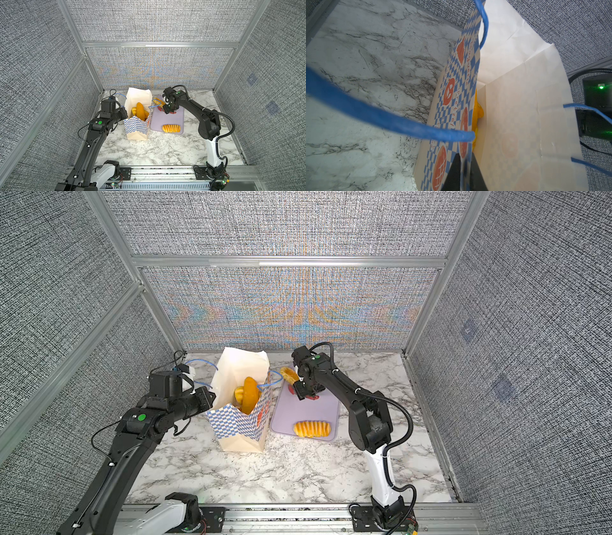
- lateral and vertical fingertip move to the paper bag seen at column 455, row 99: Left 0.6 cm; up 3.5 cm.
